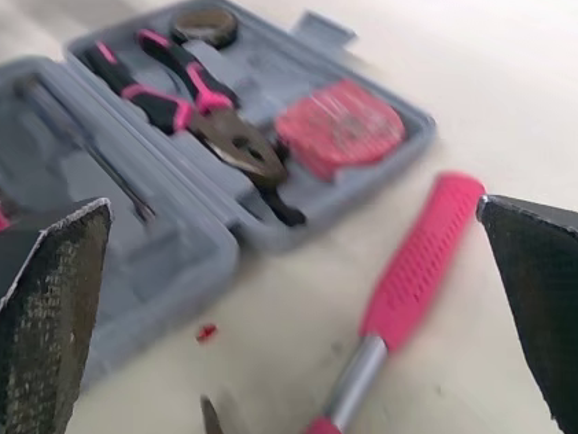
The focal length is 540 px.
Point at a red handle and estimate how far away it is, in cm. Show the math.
Position in the image: (409, 282)
Endpoints: (399, 248), (445, 271)
Apparent size = √((445 - 399)² + (271 - 248)²) = 51 px
Actual size ≈ 2.0 cm
Depth = focal length × actual size / apparent size = 540 × 2.0 / 51 = 21.2 cm
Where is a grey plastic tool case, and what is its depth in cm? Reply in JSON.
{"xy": [168, 265], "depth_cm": 21.6}
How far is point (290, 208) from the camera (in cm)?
22.4
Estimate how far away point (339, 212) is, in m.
0.236
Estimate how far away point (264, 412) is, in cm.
18.0
